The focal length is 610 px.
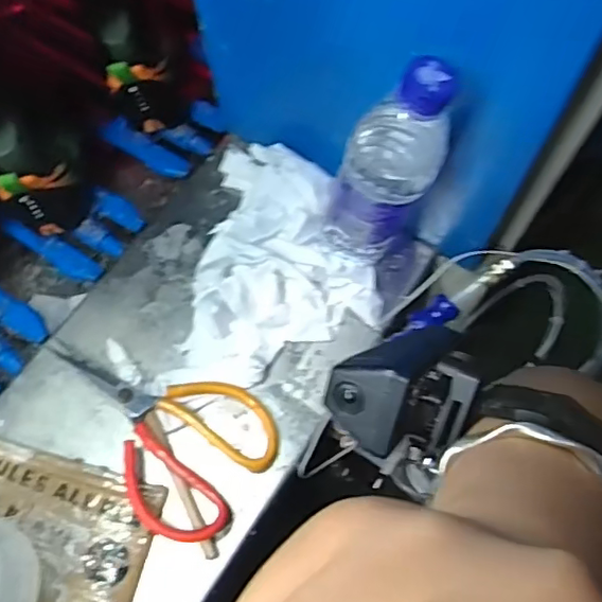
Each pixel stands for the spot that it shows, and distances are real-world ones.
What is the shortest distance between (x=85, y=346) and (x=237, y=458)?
0.559 ft

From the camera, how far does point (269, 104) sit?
551mm

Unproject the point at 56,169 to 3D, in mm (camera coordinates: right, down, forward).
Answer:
(-224, -121, 561)

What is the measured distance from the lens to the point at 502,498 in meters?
0.174

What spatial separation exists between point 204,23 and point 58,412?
0.341 m

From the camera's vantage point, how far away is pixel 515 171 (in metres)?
0.416

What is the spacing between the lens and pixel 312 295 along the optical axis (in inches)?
21.20

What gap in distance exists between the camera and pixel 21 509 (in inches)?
18.66

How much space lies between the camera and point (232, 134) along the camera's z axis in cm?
61.8

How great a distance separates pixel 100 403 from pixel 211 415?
0.094m

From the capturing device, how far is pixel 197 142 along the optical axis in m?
0.655

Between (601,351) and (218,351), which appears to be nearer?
(601,351)

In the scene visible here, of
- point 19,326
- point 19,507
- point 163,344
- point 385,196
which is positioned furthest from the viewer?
point 19,326

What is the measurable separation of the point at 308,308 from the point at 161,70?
285mm

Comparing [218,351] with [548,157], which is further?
[218,351]

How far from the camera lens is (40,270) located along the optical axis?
2.347 feet

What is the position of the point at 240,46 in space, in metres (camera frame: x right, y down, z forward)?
(-0.049, -0.203, 0.488)

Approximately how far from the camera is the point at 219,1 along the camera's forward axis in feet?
1.490

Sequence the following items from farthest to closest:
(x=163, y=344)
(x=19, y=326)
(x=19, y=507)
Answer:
(x=19, y=326) → (x=163, y=344) → (x=19, y=507)

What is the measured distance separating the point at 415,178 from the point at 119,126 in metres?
0.405

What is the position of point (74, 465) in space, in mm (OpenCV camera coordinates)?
(-183, 133, 494)

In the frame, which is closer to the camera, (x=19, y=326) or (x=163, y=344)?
(x=163, y=344)

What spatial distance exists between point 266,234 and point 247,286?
5.1 centimetres
